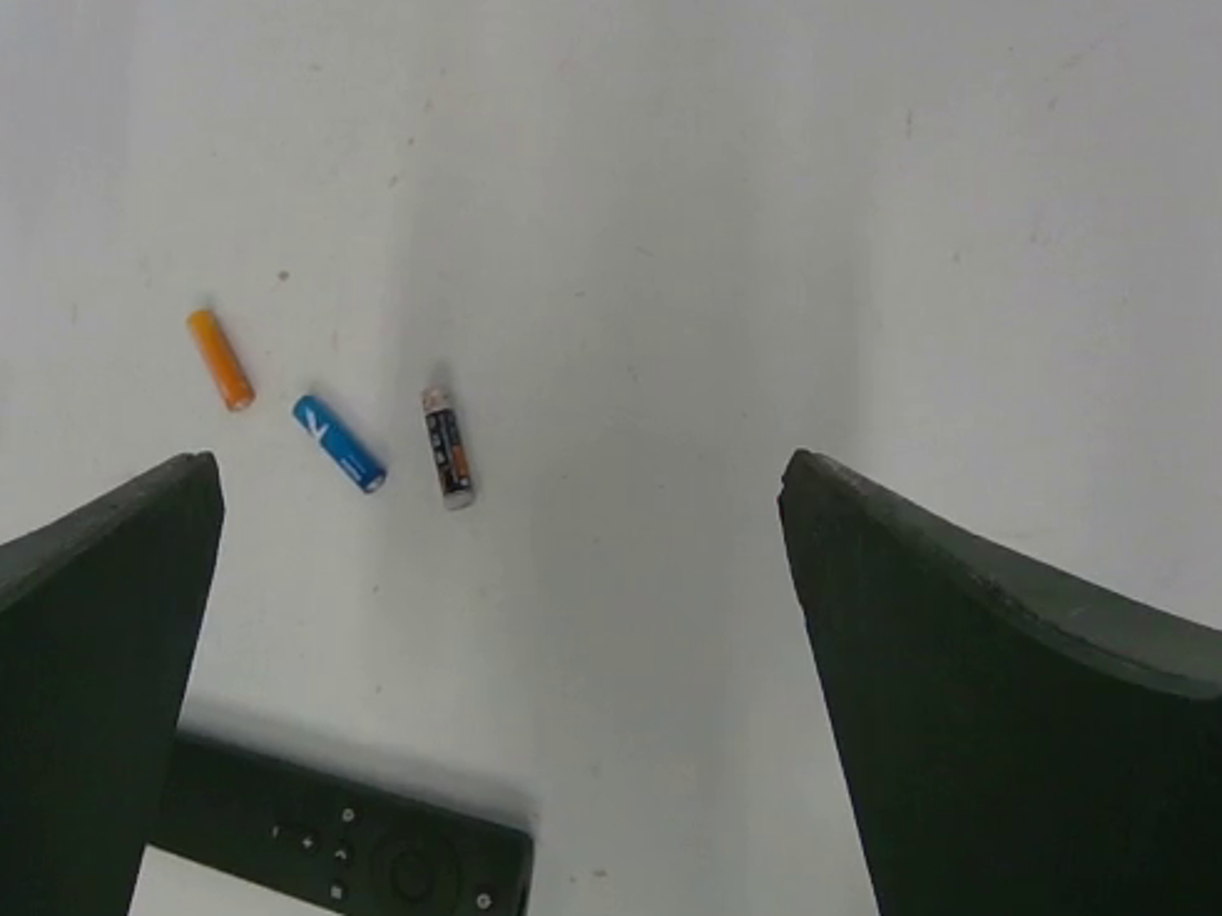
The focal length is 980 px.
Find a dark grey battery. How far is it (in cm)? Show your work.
Pixel: (449, 449)
Edge pixels: (435, 390), (461, 507)
Span in pixels = sqrt((461 - 435)**2 + (507 - 390)**2) = 120 px
Real span ~ 4.1 cm
Depth = focal length * real span / span in pixels = 980 * 4.1 / 120 = 33.5 cm
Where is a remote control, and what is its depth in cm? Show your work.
Pixel: (436, 877)
Edge pixels: (328, 908), (364, 786)
Span in pixels = sqrt((364 - 328)**2 + (908 - 786)**2) = 127 px
Real span ~ 4.0 cm
Depth = focal length * real span / span in pixels = 980 * 4.0 / 127 = 30.9 cm
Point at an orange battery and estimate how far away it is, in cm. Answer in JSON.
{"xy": [215, 349], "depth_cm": 37.2}
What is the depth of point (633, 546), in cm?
30.6
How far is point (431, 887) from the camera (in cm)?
29.6
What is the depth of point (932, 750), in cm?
9.8
